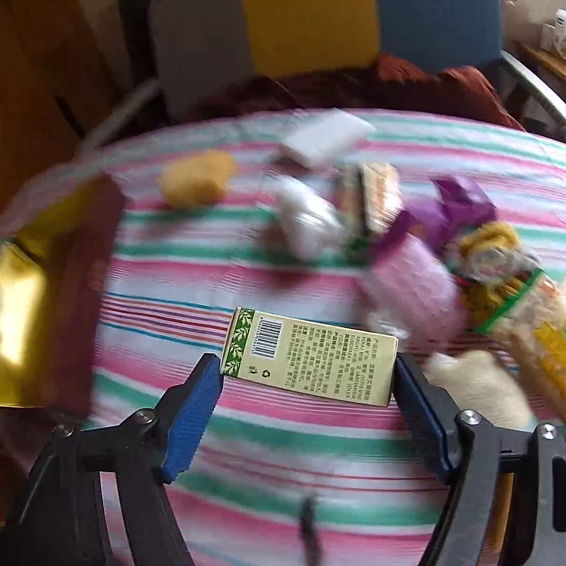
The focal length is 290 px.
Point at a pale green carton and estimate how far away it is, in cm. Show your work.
Location: (313, 355)
Endpoints: (224, 342), (392, 373)
Span in the image = sqrt((392 - 224)**2 + (373 - 342)**2) = 171 px
Real span ~ 6.9 cm
Depth = focal length * real span / span in the image = 290 * 6.9 / 171 = 11.7 cm
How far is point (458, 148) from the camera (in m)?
0.289
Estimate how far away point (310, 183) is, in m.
0.283
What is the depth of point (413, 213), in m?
0.178
